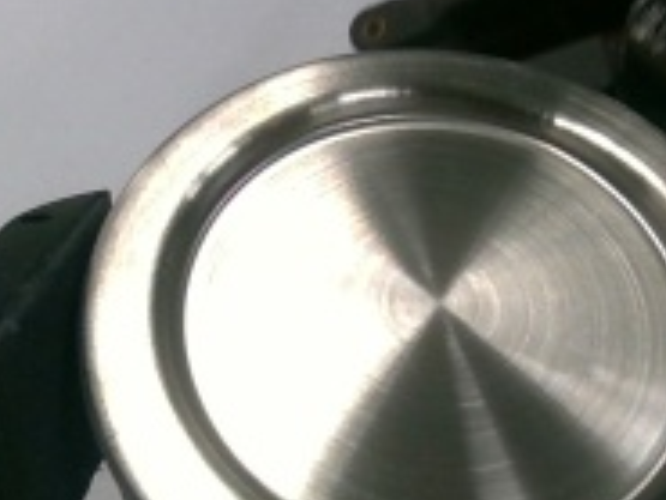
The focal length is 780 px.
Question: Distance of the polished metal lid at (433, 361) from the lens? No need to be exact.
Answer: 8 cm

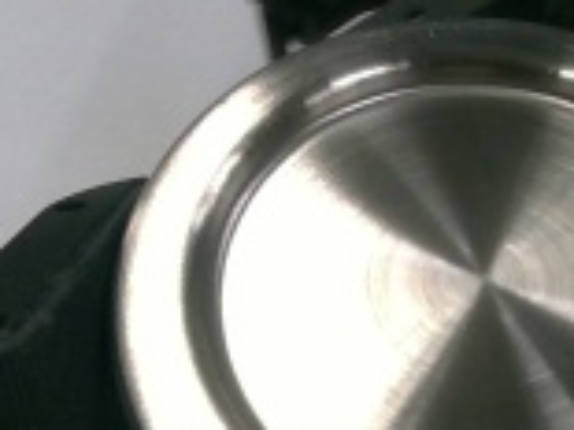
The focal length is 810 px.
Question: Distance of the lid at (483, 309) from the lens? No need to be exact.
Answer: 8 cm

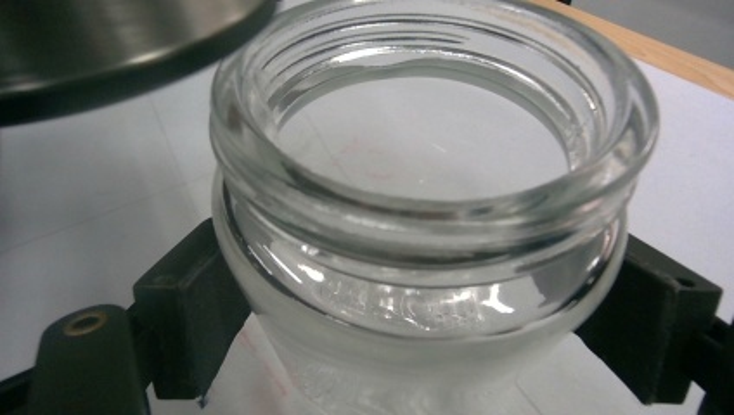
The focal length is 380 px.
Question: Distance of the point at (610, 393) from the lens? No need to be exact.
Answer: 16 cm

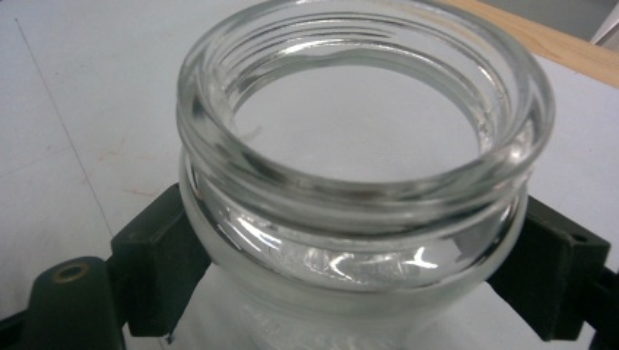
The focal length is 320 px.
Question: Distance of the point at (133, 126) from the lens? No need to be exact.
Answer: 19 cm

